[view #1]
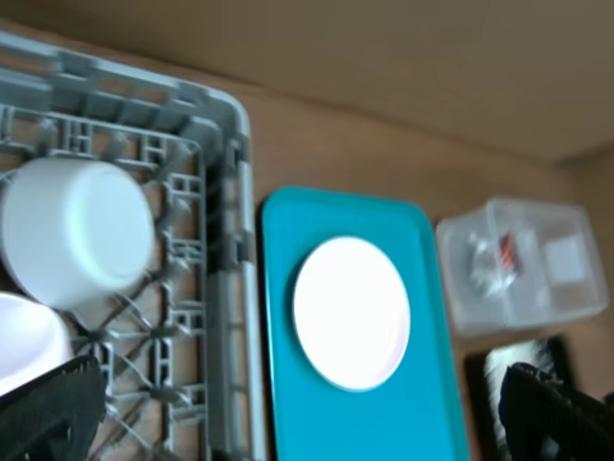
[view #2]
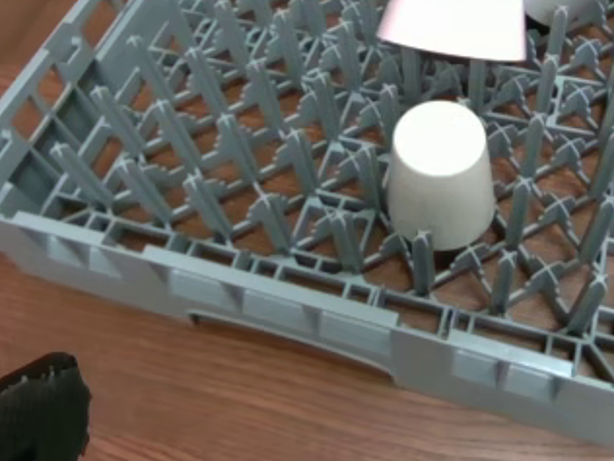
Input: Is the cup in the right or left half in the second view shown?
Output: right
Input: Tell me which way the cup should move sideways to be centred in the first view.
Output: right
